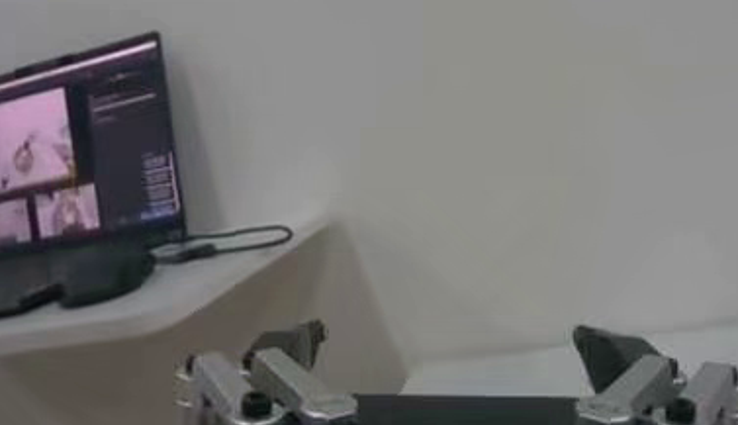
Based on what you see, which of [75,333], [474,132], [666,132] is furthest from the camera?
[474,132]

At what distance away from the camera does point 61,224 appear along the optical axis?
90.5 cm

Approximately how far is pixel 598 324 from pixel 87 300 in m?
0.52

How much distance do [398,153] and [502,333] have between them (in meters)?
0.25

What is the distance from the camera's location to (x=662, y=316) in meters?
0.69

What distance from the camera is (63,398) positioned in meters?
0.99

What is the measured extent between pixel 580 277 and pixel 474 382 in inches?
6.58

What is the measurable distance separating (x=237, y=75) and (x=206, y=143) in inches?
3.97

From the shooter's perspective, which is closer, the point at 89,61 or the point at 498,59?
the point at 498,59

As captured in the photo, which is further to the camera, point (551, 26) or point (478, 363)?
point (478, 363)

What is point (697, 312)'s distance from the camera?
0.68 metres

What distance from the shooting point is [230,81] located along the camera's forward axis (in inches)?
33.03

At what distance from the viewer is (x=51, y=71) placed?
35.94 inches

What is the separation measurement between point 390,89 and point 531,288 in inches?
11.26

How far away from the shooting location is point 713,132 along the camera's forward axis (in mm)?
647

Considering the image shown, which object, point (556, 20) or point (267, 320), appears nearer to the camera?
point (556, 20)

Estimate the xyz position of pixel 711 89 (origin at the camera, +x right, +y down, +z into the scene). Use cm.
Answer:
(35.9, -12.8, 64.1)

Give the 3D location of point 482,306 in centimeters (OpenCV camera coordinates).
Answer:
(13.6, 11.1, 76.2)

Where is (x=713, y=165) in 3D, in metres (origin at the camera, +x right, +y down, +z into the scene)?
(0.365, -0.049, 0.652)

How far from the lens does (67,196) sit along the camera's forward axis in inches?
35.53

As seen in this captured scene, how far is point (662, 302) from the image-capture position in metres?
0.69

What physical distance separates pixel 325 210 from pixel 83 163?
343 mm

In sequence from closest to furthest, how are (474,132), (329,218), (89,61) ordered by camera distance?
(474,132) < (329,218) < (89,61)
